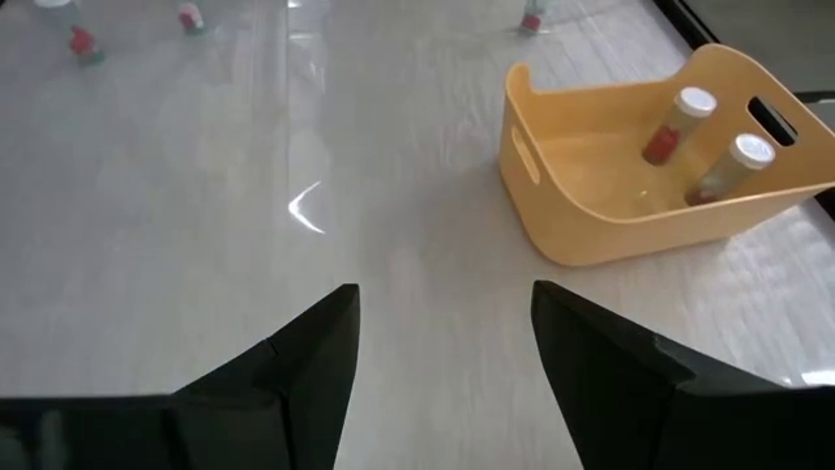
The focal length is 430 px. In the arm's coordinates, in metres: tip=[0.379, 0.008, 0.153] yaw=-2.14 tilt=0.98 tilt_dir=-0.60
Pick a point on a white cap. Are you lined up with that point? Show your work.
White cap: at (694, 99)
Where the gripper would land if lowered straight down: (423, 431)
Offset right in the picture ~ 0.198 m
Offset up in the picture ~ 0.211 m
Picture right, in the arm's axes = (cos(yaw), sin(yaw)) = (cos(-2.14), sin(-2.14)) = (-0.539, -0.842)
Picture up, in the arm's axes = (-sin(yaw), cos(yaw)) = (0.842, -0.539)
Move = offset right * picture right + offset up * picture up = 0.198 * (-0.539, -0.842) + 0.211 * (0.842, -0.539) = (0.071, -0.280) m
Target = tip + move = (0.379, 0.008) + (0.071, -0.280) = (0.450, -0.272) m
Distance to move = sqrt(0.071**2 + (-0.280)**2) = 0.289 m
Lined up (within 0.02 m)? 0.289 >= 0.02, so no
